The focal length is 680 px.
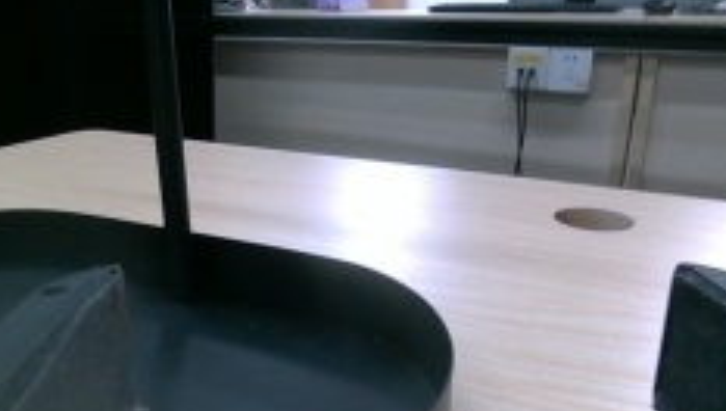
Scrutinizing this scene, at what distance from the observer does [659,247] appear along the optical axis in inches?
15.45

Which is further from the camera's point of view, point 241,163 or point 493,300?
point 241,163

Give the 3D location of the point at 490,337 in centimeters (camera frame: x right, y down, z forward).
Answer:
(5.4, 5.6, 28.6)

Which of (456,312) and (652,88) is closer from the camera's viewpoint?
(456,312)

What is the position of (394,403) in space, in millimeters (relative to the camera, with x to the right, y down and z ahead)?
(11, 69, 232)

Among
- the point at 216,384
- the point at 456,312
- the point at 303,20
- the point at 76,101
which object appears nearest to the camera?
the point at 216,384

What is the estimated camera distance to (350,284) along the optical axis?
274mm

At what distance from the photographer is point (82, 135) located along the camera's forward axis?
68.9 centimetres

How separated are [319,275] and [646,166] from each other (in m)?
1.26

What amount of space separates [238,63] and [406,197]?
54.70 inches

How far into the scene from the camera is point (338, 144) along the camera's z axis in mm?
1710

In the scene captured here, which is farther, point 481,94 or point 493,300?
point 481,94

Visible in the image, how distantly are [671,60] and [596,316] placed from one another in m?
1.16

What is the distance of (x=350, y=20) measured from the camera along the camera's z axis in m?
1.53

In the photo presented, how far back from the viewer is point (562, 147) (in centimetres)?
146.9

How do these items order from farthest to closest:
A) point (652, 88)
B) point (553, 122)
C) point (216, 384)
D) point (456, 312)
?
1. point (553, 122)
2. point (652, 88)
3. point (456, 312)
4. point (216, 384)

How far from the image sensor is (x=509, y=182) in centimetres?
52.8

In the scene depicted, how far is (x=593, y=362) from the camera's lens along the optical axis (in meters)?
0.27

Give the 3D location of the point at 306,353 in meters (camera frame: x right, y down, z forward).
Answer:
(-0.022, 0.059, 0.265)

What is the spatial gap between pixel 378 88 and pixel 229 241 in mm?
1352

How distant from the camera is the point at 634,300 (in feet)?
1.06

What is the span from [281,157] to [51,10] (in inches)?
31.63

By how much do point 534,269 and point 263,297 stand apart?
151 millimetres
